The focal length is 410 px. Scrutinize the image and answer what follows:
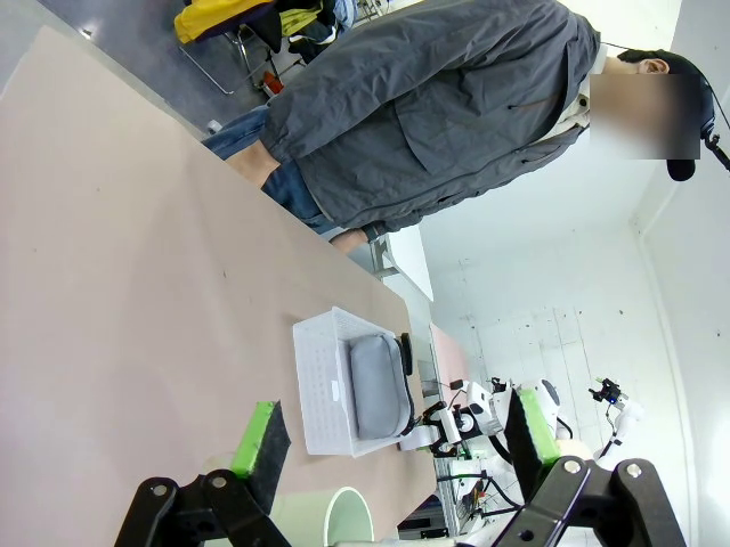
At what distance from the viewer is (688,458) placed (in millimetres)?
2447

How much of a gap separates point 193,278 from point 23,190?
8.55 inches

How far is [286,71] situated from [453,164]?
8.030 ft

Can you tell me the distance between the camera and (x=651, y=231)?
306.7cm

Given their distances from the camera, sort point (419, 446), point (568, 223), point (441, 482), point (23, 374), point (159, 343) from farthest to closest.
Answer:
point (568, 223)
point (441, 482)
point (419, 446)
point (159, 343)
point (23, 374)

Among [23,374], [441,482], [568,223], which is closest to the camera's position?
[23,374]

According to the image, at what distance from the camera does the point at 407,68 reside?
561 millimetres

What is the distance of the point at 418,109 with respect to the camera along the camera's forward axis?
666mm

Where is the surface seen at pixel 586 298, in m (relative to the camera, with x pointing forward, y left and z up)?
(3.400, -1.936, -0.041)

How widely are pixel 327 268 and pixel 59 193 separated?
1.772 feet

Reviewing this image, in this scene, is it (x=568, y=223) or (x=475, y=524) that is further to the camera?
(x=568, y=223)

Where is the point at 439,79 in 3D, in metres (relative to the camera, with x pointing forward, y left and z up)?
(0.637, -0.114, 0.369)

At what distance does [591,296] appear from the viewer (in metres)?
3.379

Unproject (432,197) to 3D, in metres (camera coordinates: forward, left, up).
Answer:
(0.841, -0.125, 0.201)

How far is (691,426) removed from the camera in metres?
2.462

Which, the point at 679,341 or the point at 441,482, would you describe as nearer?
the point at 441,482

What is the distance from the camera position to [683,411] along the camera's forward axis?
2587 mm

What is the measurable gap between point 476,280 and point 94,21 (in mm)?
3632

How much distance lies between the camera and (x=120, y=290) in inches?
12.79

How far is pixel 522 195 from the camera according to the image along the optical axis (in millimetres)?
3174

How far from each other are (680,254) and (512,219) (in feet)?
4.924

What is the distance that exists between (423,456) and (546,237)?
3145 millimetres

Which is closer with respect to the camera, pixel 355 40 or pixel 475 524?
pixel 355 40
